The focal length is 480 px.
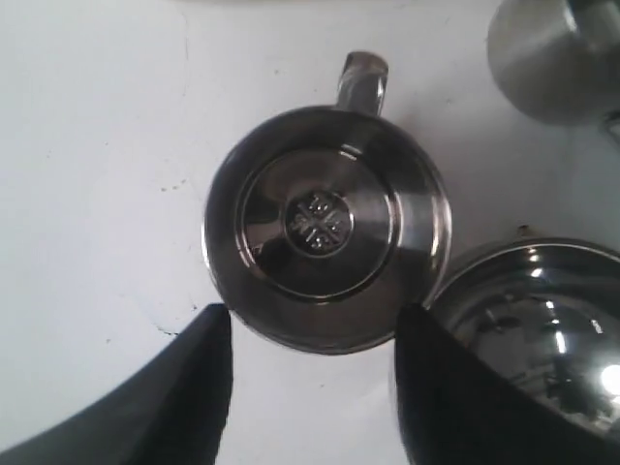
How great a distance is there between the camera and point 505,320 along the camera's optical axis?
20.0 centimetres

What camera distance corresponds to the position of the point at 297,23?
23.9cm

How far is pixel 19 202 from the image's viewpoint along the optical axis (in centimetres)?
23.1

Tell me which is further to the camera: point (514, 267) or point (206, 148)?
point (206, 148)

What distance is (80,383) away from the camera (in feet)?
0.75

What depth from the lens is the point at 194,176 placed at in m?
0.23

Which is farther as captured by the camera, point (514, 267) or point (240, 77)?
point (240, 77)

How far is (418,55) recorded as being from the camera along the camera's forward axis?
24.1 centimetres

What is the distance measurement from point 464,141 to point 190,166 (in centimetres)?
13.7

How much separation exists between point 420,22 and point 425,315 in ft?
0.59

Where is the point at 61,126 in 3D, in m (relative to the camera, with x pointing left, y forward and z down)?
(0.119, 0.233, -0.041)

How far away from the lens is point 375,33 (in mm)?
240

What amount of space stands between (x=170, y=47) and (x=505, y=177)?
178mm

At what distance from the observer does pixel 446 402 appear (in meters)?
0.08

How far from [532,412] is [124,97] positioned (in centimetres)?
22.1

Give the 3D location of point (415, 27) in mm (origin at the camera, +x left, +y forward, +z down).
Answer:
(-54, 241, -92)
